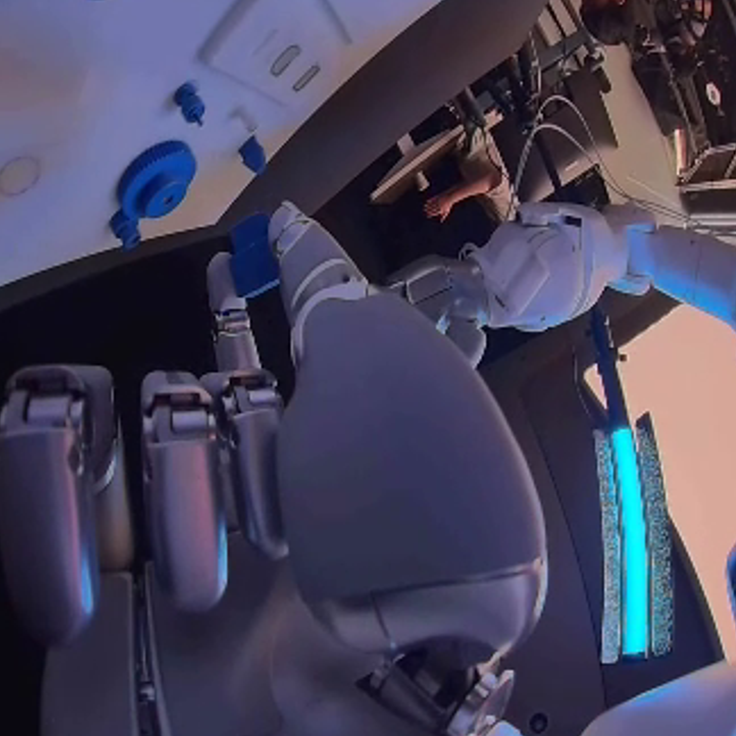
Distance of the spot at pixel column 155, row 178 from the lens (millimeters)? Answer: 151
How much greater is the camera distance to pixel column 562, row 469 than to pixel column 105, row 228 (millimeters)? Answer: 1512
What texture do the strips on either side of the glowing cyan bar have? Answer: They have a fine, speckled texture.
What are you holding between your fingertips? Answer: A small blue piece.
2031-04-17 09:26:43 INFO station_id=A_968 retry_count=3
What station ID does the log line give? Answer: A_968
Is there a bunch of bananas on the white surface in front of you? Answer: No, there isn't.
